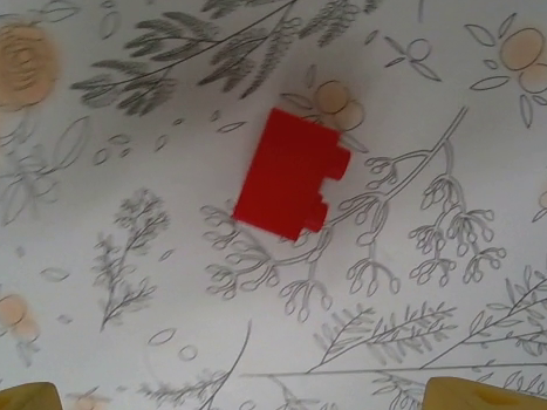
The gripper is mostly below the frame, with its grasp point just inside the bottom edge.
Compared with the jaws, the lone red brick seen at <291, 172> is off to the right.
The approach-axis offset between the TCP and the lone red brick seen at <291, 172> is 2 inches.
